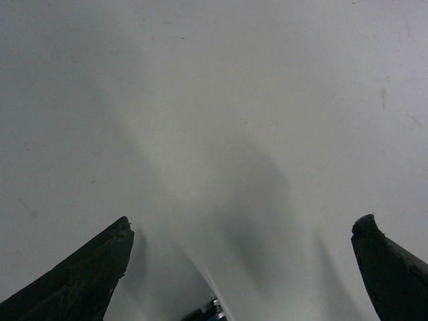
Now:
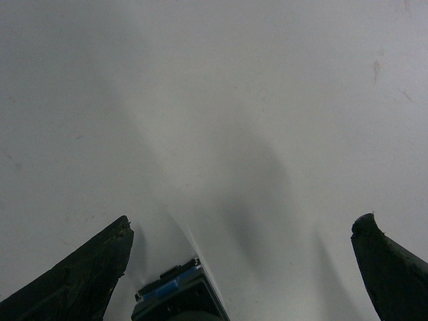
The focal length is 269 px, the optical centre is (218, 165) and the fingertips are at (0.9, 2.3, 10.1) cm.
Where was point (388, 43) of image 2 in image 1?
[394, 70]
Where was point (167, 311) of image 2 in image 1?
out of view
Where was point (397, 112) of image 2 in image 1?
[408, 137]
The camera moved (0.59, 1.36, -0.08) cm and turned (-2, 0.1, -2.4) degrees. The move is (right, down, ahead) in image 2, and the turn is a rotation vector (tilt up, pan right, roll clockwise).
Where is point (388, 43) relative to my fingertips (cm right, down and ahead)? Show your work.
In image 1: (394, 70)
Lens distortion: small
With the camera's turn undone = (394, 70) rotated by (2, -0.1, 2.4) degrees = (400, 67)
Disparity in y = 67 - 43 = 24 px
Pixels from centre = 67 - 165 = -98 px
Depth = (focal length * move down - pixels from centre * move ahead) / disparity = (269 * 1.36 - (-98) * (-0.08)) / 24 = (365.84 - 7.84) / 24 = 358 / 24 = 14.9 cm
Right of the camera ≈ 9.6 cm
Down from the camera ≈ -6.8 cm
Offset = (right, down, depth) - fingertips = (9.6, -6.8, 14.9) - (0.9, 2.3, 10.1) = (8.7, -9.1, 4.8) cm
Would the fingertips close on that exact spot? no
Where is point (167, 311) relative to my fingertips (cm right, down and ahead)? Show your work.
In image 1: out of view, so can't triangulate
Estimated depth ≈ 9.8 cm
Right of the camera = (x - centre x) * depth / focal length = (167 - 218) * 9.8 / 269 = -1.9 cm
Down from the camera = (y - centre y) * depth / focal length = (311 - 165) * 9.8 / 269 = 5.3 cm
Offset = (right, down, depth) - fingertips = (-1.9, 5.3, 9.8) - (0.9, 2.3, 10.1) = (-2.8, 3.0, -0.3) cm
Would the fingertips close on that exact spot? no
